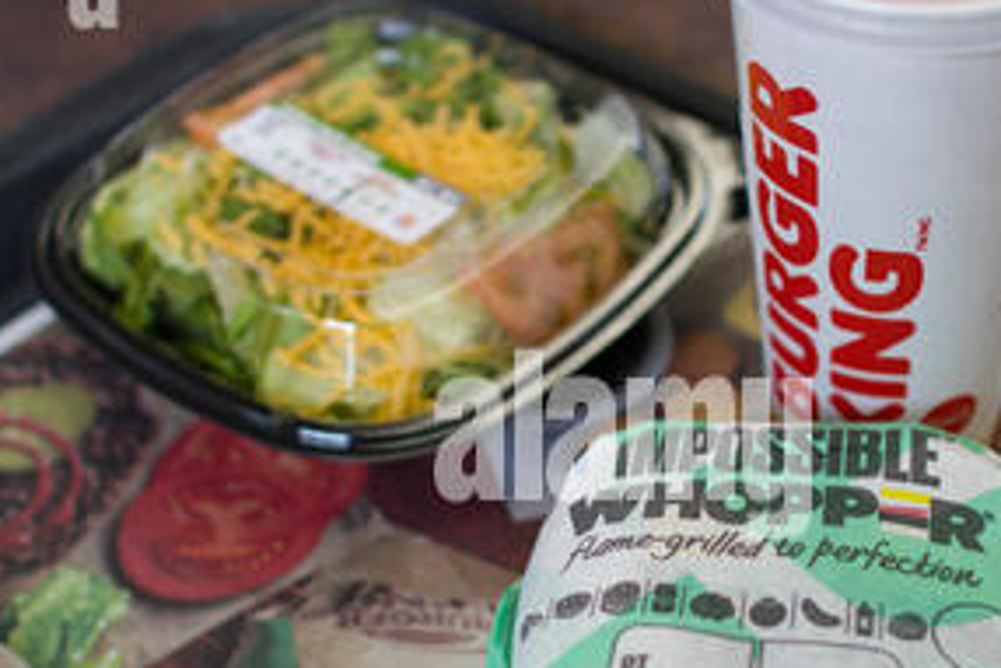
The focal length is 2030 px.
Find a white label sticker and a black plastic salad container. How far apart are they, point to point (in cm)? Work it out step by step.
White label sticker: at (341, 173), depth ≈ 52.8 cm
Black plastic salad container: at (376, 229), depth ≈ 51.4 cm
Offset in the image plane ≈ 2.0 cm
Depth offset = 52.8 - 51.4 = 1.4 cm
Distance = sqrt(offset in the image plane^2 + depth offset^2) = sqrt(2.0^2 + 1.4^2) = 2.4 cm
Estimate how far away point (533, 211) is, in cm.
52.1
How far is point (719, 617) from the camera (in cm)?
42.6
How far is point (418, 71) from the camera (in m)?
0.563
